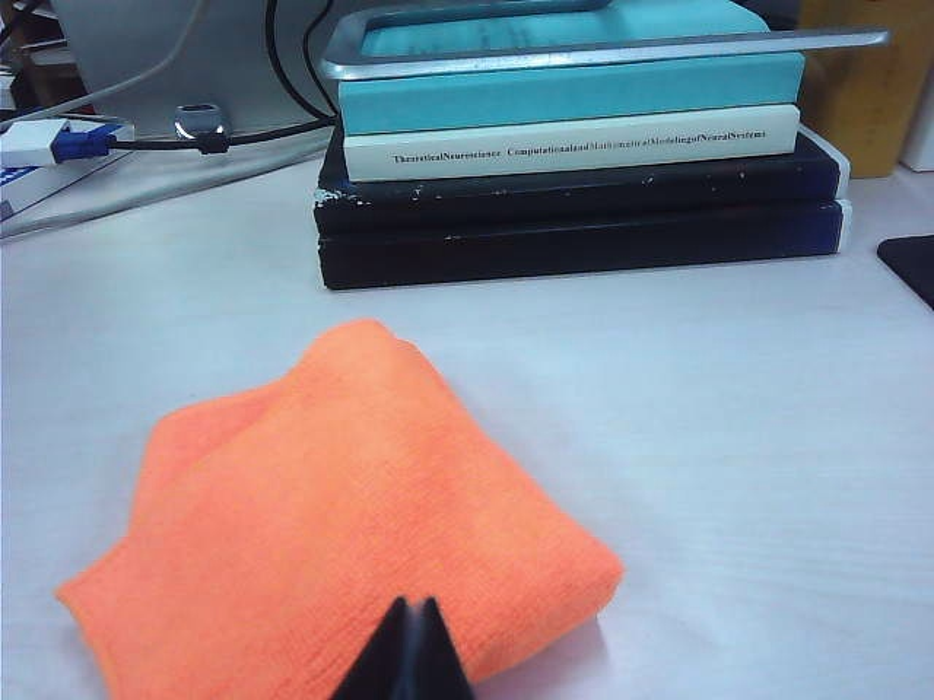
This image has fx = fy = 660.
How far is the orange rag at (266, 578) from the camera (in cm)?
19.4
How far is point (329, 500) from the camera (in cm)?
19.7
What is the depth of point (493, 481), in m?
0.205
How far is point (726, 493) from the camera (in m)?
0.253
